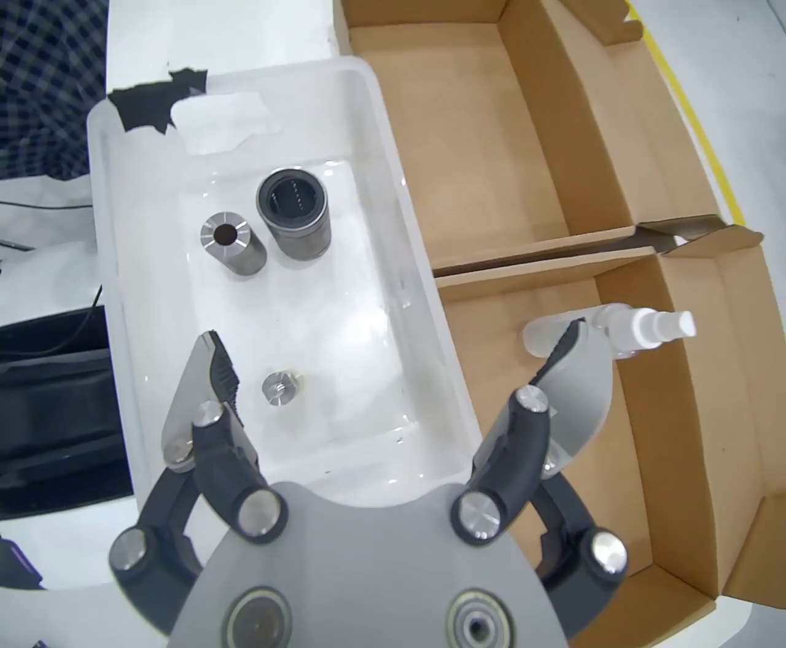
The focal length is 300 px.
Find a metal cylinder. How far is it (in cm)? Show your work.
Position in the image: (290, 201)
Edge pixels: (270, 230), (327, 196)
Size in the image = sqrt((327 - 270)^2 + (230 - 196)^2) = 66 px
Physical size: about 4.8 cm
Depth = focal length * physical size / size in the image = 300 * 4.8 / 66 = 21.8 cm
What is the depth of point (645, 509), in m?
0.28
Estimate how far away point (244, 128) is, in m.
0.23
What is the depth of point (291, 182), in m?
0.22
